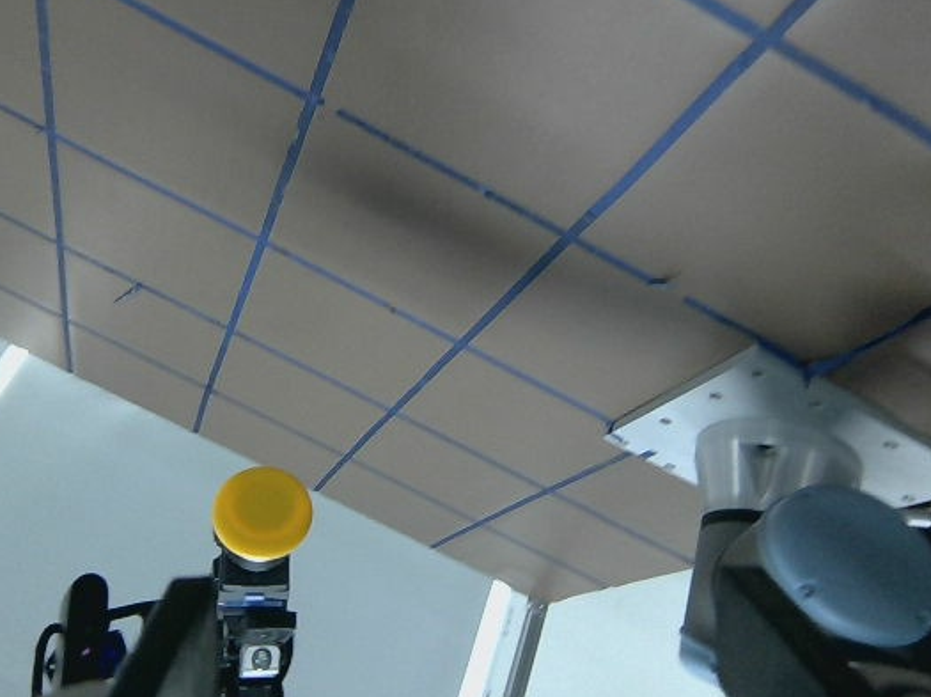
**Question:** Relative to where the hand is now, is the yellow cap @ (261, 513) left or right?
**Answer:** left

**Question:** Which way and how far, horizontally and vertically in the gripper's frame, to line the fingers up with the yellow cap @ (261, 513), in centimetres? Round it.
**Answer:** left: 9, then down: 9

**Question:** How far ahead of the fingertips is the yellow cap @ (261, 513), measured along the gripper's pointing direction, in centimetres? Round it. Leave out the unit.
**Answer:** 28

